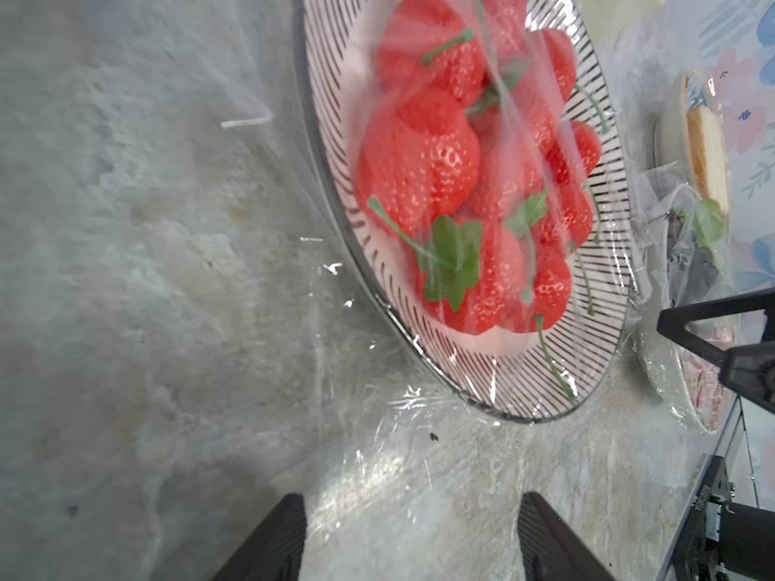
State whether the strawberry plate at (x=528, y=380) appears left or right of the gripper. Right.
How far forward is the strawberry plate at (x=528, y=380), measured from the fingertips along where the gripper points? 5.7 cm.
